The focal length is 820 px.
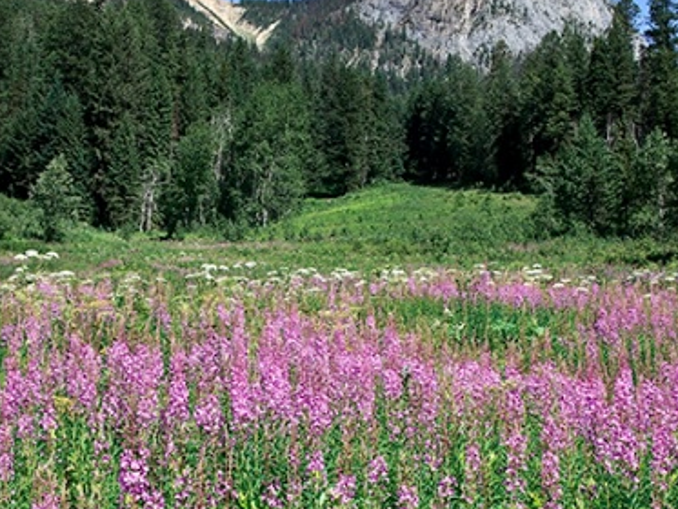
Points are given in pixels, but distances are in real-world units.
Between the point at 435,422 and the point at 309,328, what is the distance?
4444 millimetres

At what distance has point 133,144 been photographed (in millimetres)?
67230

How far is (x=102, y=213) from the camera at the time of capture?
67273mm

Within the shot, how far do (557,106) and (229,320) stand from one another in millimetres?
74842

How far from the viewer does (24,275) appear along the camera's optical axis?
62.1 feet

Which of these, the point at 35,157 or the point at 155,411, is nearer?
the point at 155,411

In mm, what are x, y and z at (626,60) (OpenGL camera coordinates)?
(27209, 18358, -80101)

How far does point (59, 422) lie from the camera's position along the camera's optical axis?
6398mm

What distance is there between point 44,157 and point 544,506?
228 ft

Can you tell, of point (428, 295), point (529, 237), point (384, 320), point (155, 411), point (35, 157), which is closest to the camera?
point (155, 411)

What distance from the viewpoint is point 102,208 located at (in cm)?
6729

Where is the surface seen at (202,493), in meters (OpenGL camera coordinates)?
(-0.69, -1.21, -4.09)

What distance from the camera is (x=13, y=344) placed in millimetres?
8760

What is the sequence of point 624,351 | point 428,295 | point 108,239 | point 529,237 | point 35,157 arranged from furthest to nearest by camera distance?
point 35,157, point 108,239, point 529,237, point 428,295, point 624,351

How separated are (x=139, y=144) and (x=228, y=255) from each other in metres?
39.4

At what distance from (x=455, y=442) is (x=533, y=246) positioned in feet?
111

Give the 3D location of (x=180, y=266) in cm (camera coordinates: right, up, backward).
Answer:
(-580, -45, -2978)

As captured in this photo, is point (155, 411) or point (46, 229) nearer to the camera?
point (155, 411)

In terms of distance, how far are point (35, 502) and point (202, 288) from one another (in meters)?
14.2

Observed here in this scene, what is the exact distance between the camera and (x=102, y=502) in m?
3.75

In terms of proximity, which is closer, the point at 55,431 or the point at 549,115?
the point at 55,431

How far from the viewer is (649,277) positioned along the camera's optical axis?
755 inches

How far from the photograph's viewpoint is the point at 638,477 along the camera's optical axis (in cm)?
512
